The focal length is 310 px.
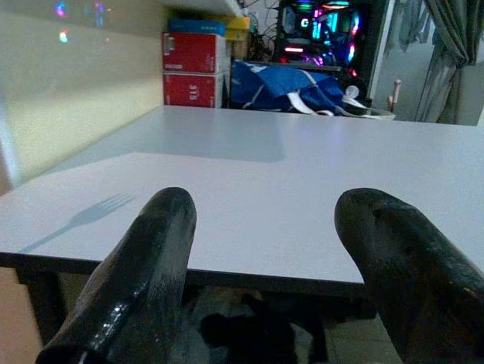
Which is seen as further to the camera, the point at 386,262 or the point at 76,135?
the point at 76,135

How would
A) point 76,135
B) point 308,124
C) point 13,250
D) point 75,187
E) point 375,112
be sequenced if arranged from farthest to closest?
point 375,112 → point 308,124 → point 76,135 → point 75,187 → point 13,250

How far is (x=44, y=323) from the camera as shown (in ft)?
1.069

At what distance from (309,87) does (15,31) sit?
2.643 feet

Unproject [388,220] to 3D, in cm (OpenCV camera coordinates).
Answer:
(3.6, 0.9, 7.6)

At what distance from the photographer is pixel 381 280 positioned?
80 mm

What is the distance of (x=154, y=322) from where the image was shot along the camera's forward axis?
63mm

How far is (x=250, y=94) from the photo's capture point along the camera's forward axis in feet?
3.279

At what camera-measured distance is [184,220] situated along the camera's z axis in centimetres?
9.0

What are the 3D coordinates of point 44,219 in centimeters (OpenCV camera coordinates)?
(-19.1, 3.6, 30.5)

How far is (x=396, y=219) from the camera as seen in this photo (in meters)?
0.075

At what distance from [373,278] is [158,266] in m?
0.056

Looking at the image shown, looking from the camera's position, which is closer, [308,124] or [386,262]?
[386,262]

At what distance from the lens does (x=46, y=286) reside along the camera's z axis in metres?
0.306

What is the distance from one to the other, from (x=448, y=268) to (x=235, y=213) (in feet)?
0.912

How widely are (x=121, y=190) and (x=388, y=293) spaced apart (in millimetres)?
348

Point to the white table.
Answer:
[306, 188]

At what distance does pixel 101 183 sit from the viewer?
387mm
